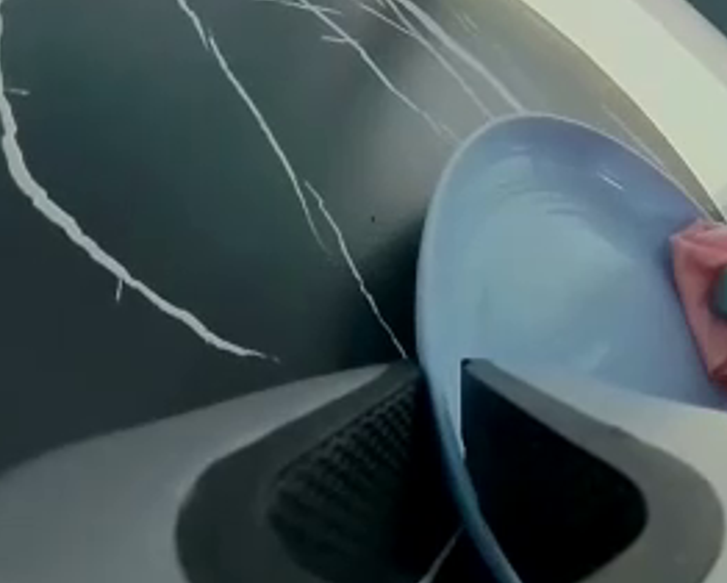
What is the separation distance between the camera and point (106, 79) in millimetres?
135

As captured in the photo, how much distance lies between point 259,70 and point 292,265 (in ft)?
0.313

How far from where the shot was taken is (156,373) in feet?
0.357

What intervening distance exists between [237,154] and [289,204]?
0.089ft

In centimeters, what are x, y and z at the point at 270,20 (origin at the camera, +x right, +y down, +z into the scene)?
(-5.3, -13.5, 18.6)

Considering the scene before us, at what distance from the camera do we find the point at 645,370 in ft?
0.544

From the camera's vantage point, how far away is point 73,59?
0.132 meters

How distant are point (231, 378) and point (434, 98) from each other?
0.575 feet

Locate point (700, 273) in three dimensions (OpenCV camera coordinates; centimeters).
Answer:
(17.3, 0.1, 18.0)

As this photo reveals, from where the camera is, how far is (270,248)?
0.447ft

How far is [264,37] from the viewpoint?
0.179m

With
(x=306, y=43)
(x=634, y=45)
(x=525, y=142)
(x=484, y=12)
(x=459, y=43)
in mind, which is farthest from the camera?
(x=634, y=45)

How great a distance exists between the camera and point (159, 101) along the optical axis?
0.462ft

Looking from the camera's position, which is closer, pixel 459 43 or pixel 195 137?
pixel 195 137

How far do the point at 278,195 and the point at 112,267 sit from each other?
0.193 feet

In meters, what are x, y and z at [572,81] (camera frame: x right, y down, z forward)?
(0.191, -0.185, 0.317)

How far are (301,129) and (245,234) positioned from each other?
5.6 centimetres

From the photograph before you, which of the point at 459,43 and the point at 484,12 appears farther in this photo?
the point at 484,12

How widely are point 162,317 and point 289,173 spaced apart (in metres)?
0.068

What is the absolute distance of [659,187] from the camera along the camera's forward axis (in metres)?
0.186

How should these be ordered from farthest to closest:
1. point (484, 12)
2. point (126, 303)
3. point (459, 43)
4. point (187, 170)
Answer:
point (484, 12) > point (459, 43) > point (187, 170) > point (126, 303)

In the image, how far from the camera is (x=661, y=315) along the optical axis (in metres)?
0.182

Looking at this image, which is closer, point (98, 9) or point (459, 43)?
point (98, 9)
